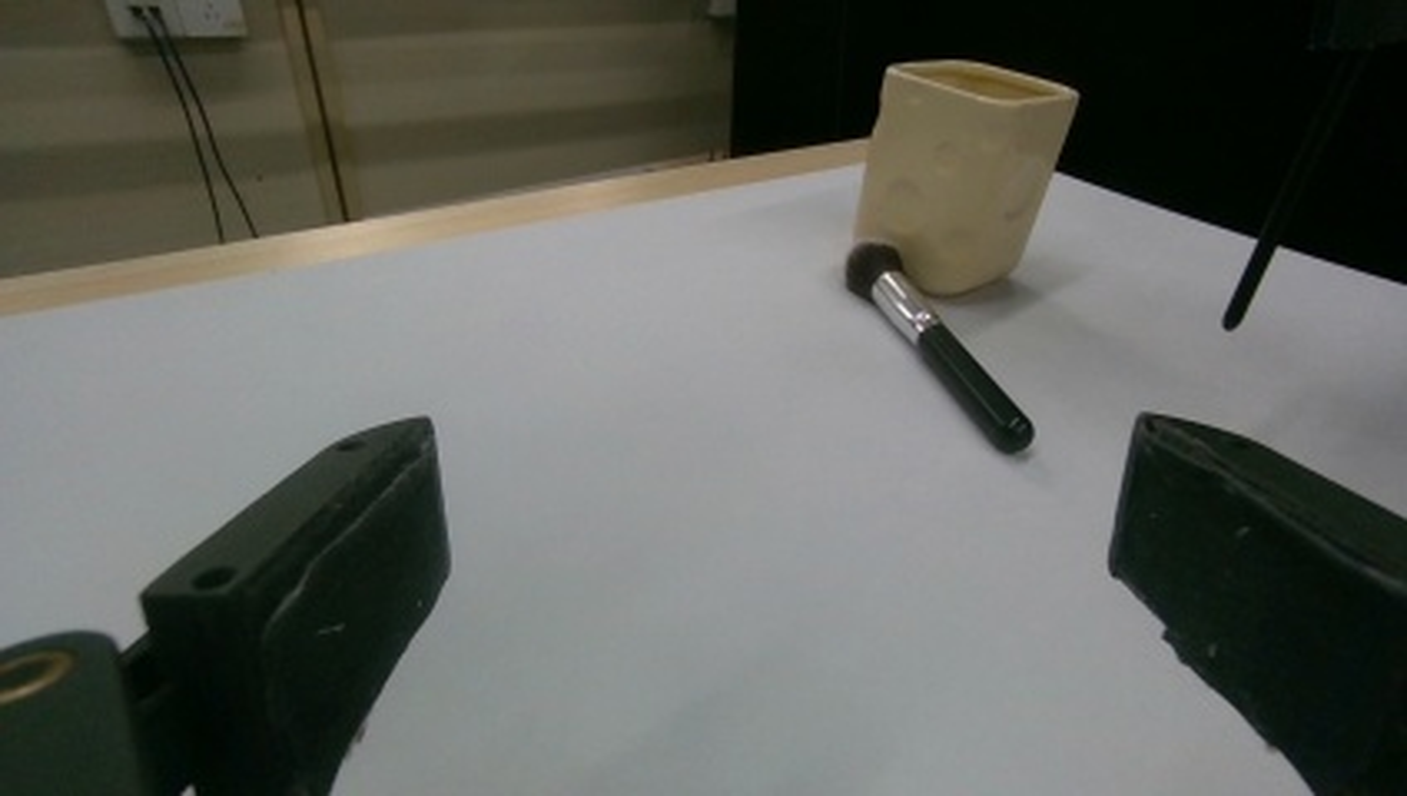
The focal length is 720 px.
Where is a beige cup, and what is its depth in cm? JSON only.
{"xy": [973, 121], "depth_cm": 34.8}
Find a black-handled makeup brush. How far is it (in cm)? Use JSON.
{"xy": [877, 283], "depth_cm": 38.3}
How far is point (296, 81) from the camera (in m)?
1.253
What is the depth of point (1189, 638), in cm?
8.1
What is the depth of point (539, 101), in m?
1.545
